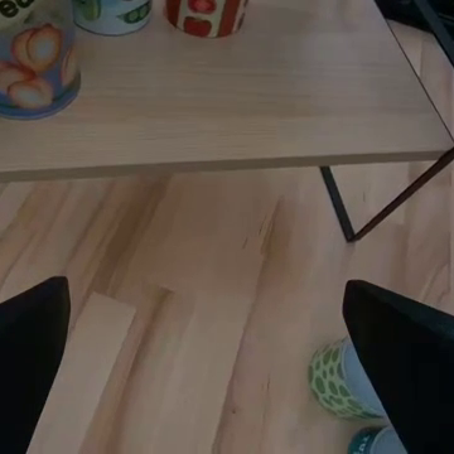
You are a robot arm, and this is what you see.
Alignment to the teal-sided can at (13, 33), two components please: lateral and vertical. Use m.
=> left by 0.091, then up by 0.078
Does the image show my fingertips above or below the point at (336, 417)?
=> above
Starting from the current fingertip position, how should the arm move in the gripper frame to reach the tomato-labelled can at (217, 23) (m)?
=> right by 0.017, then up by 0.096, then forward by 0.232
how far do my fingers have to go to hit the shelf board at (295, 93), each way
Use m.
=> right by 0.071, then up by 0.048, then forward by 0.205
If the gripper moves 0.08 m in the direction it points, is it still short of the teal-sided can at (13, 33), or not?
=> yes
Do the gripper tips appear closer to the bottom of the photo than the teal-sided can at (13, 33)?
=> yes
